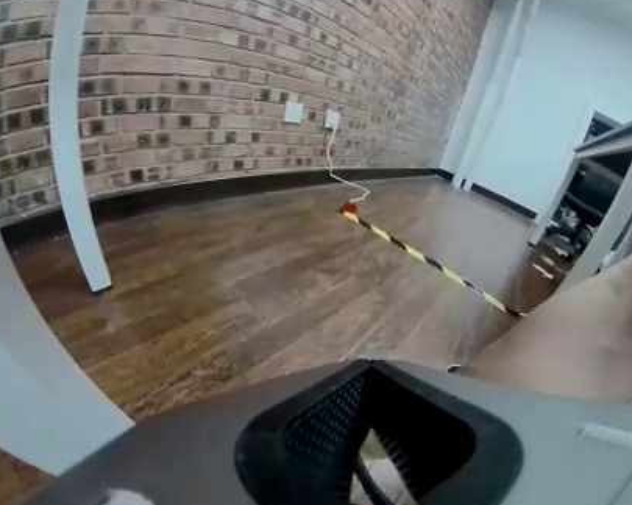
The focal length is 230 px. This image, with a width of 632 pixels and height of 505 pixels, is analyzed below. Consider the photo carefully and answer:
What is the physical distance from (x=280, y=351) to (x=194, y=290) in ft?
0.88

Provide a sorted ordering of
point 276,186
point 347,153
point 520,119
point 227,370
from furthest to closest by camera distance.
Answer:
point 520,119
point 347,153
point 276,186
point 227,370

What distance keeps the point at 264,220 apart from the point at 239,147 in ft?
1.11

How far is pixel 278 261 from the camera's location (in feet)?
2.36

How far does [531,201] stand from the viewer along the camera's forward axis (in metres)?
1.77

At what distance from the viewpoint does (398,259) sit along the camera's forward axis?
2.729 feet

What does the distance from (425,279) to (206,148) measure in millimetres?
947

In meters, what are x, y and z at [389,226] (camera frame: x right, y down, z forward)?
(0.339, -0.121, 1.054)

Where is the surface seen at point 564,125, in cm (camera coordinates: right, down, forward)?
(229.7, -124.2, 129.7)

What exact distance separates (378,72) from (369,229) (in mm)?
995

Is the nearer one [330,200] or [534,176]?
[330,200]

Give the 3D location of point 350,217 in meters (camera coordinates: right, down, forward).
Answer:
(0.156, -0.163, 1.070)

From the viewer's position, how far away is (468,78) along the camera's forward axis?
187.2 centimetres

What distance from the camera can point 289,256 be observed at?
74.9 centimetres

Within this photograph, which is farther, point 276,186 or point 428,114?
point 428,114

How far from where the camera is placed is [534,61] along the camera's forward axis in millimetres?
1265

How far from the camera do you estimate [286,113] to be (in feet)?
3.23

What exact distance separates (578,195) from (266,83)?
2413 mm

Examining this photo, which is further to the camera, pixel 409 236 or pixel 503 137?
pixel 503 137

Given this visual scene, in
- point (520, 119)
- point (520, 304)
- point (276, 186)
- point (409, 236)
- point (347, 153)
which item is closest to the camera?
point (520, 304)

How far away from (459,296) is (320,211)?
686mm

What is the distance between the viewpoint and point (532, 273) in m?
0.91

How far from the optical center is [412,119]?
1634mm
